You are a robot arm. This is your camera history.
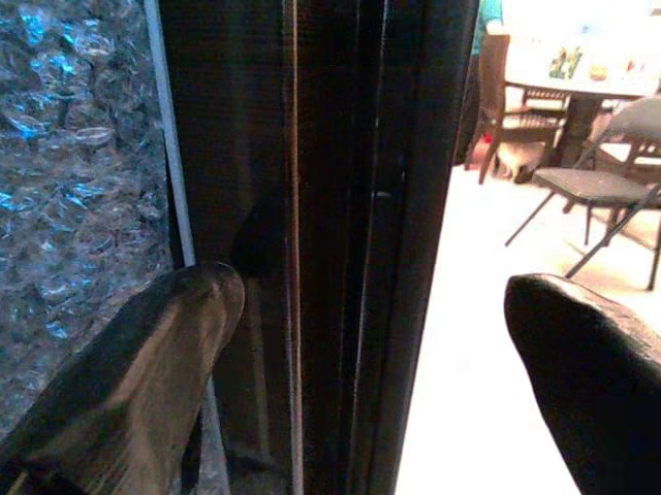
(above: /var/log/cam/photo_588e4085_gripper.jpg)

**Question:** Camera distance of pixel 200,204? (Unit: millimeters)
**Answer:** 100 millimeters.

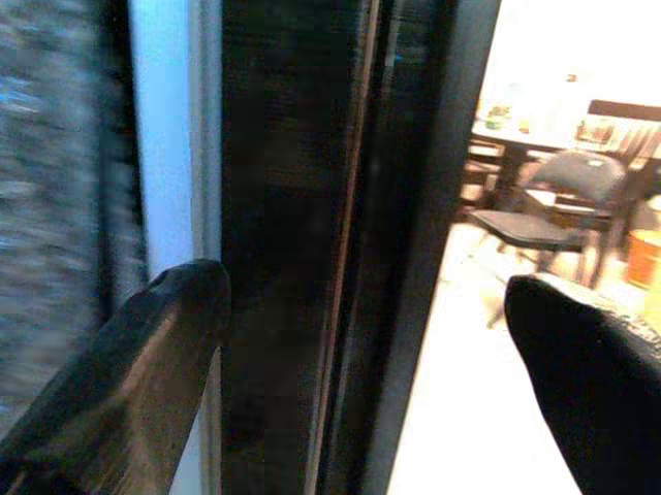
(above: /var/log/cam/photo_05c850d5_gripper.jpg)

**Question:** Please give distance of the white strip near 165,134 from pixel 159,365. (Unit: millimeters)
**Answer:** 54 millimeters.

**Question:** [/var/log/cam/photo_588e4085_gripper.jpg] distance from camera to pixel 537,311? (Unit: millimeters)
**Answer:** 89 millimeters.

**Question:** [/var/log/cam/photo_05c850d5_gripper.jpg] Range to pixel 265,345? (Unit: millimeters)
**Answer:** 120 millimeters.

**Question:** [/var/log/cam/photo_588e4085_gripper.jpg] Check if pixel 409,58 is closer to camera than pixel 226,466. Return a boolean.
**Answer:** True

